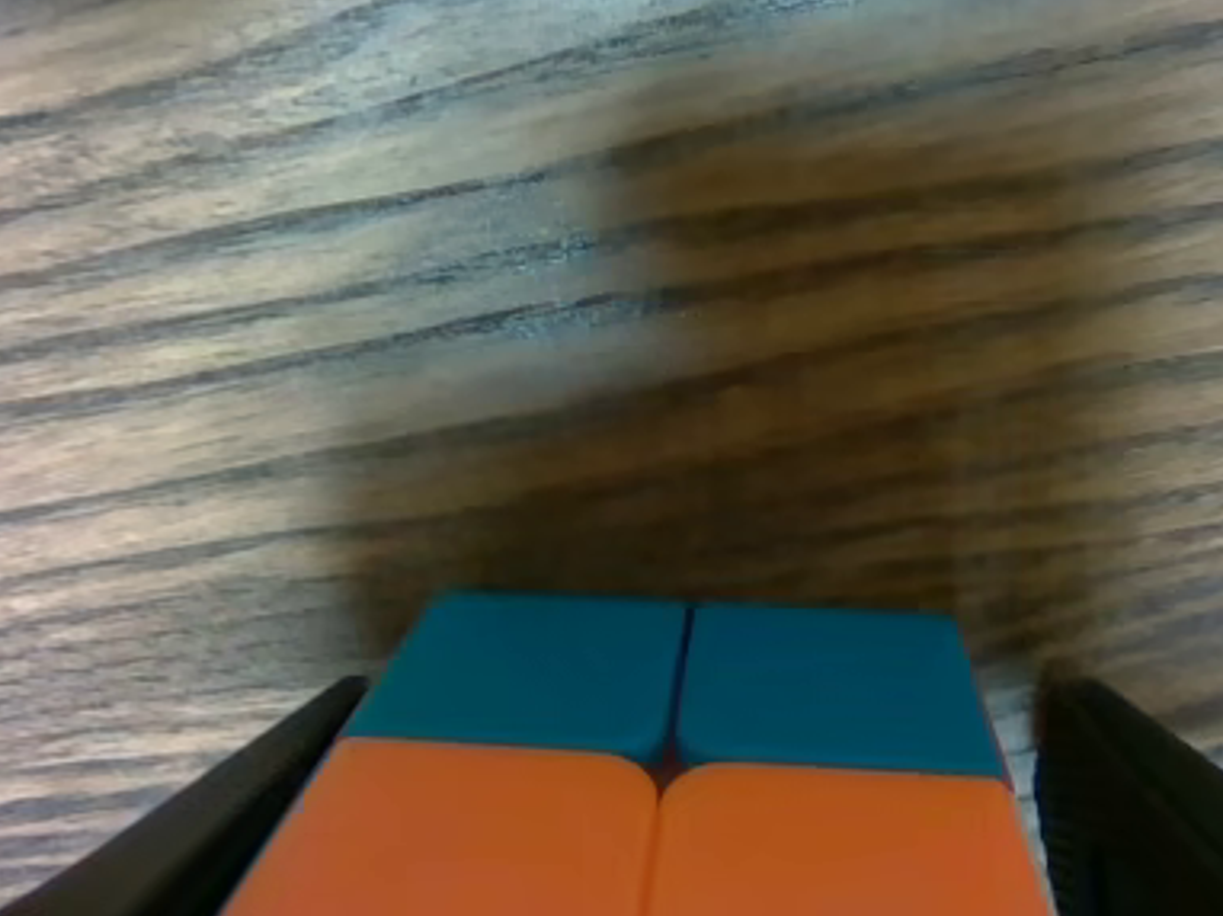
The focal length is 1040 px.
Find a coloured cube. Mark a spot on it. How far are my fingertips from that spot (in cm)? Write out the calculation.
Where the fingertips would meet: at (702, 742), depth ≈ 9.5 cm
Coloured cube: at (824, 687), depth ≈ 8.4 cm
Forward = object depth - fingertip depth = 8.4 - 9.5 = -1.1 cm
Right of the fingertips ≈ 1.0 cm
Down from the fingertips ≈ -0.8 cm
Straight-line distance = √(forward² + right² + down²) = √((-1.1)² + 1.0² + (-0.8)²) = 1.7 cm
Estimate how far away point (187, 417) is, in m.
0.099
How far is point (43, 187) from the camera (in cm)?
9.4
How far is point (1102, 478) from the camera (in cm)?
9.4
